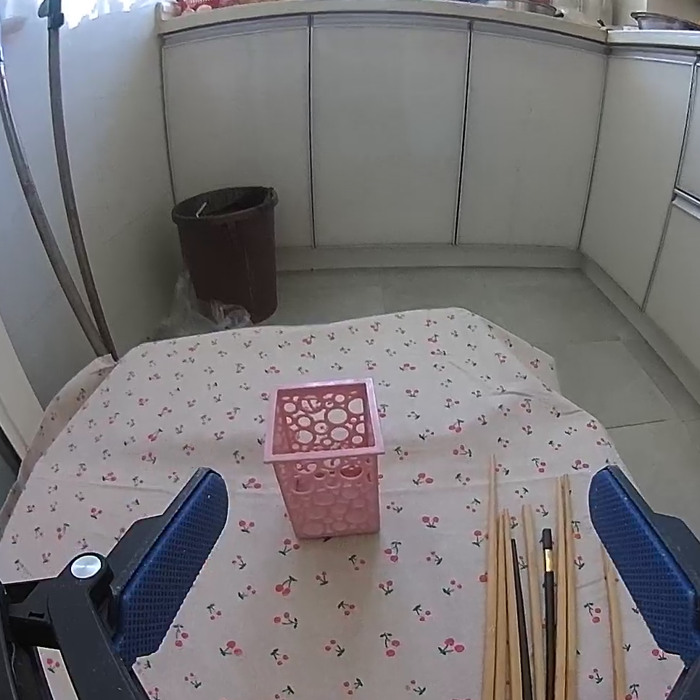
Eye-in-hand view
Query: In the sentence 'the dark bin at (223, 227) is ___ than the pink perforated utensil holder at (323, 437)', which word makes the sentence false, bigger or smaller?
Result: smaller
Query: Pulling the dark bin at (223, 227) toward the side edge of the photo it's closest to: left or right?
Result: left
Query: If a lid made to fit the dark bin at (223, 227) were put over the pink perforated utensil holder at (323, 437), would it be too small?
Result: no
